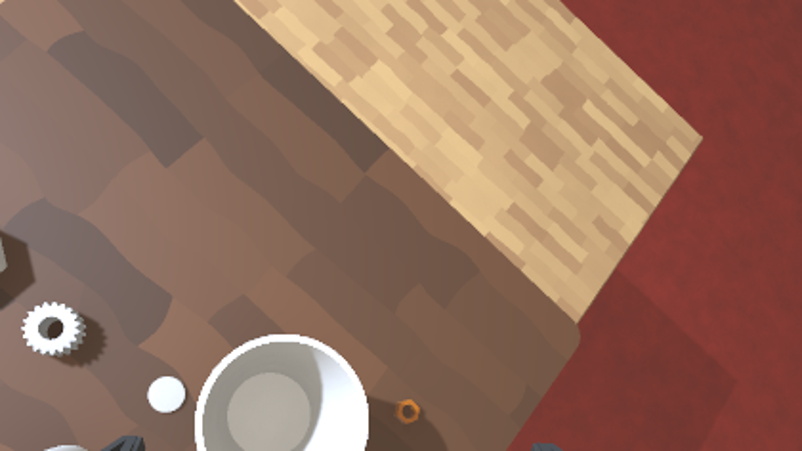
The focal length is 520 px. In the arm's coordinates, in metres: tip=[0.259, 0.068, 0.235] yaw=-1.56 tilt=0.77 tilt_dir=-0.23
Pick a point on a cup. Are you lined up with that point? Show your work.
Cup: at (281, 423)
Spot straight below the gripper: (276, 418)
Error right in the image ≈ 0.003 m
Error up in the image ≈ -0.003 m
Image right, in the arm's axes = (cos(yaw), sin(yaw)) = (cos(-1.56), sin(-1.56)) = (0.011, -1.000)
Image up, in the arm's axes = (-sin(yaw), cos(yaw)) = (1.000, 0.011)
Move = error right * image right + error up * image up = 0.003 * (0.011, -1.000) + (-0.003) * (1.000, 0.011) = (-0.003, -0.003) m
Target = tip + move = (0.259, 0.068) + (-0.003, -0.003) = (0.256, 0.065) m
Length of the move = sqrt((-0.003)^2 + (-0.003)^2) = 0.004 m
Lined up (within 0.02 m)? 0.004 < 0.02, so yes
